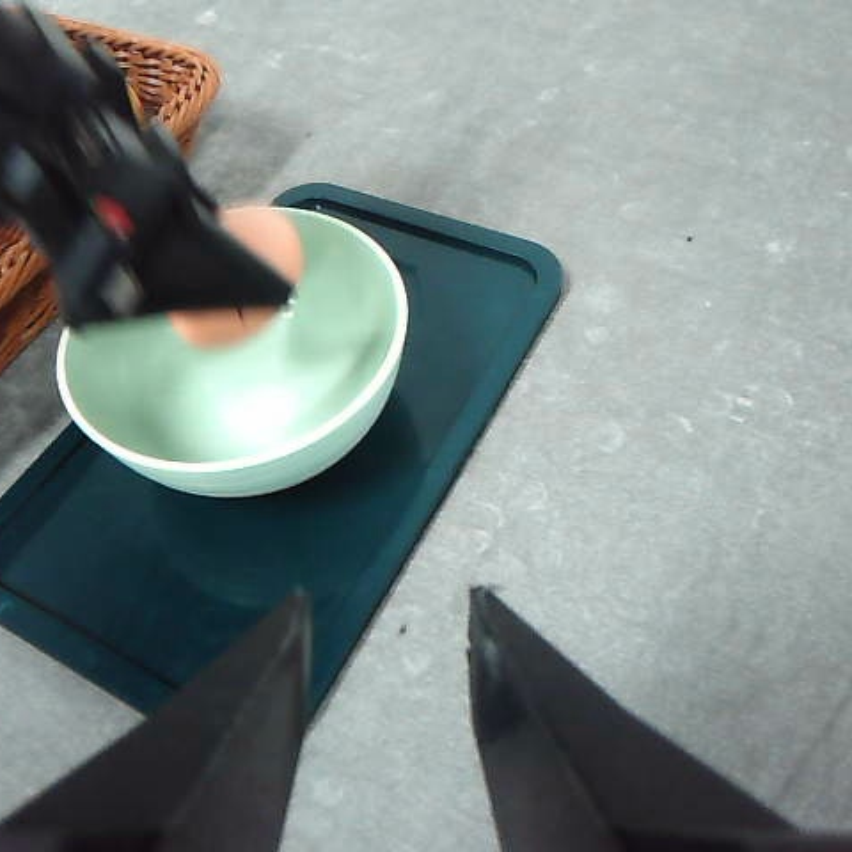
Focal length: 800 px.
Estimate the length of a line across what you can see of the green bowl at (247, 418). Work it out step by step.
Actual span ~ 12.4 cm
Edge pixels: (104, 449), (402, 287)
Span in pixels = sqrt((402 - 104)**2 + (449 - 287)**2) = 339 px
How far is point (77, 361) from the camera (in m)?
0.31
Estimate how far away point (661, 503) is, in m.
0.31
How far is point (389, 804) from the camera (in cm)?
26.2
